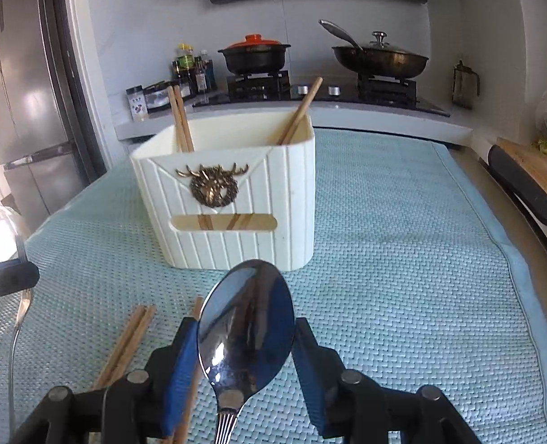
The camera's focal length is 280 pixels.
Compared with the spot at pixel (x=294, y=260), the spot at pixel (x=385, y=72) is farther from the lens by 42.5 centimeters.
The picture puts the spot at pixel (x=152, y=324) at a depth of 21.3 centimeters.
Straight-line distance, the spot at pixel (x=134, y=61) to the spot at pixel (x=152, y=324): 94.7 centimeters.
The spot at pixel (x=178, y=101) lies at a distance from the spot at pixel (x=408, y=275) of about 32.0 centimeters.
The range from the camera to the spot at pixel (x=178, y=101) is 30.0 centimeters.
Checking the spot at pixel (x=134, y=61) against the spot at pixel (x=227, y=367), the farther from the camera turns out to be the spot at pixel (x=134, y=61).
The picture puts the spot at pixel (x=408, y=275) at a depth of 24.5 centimeters.
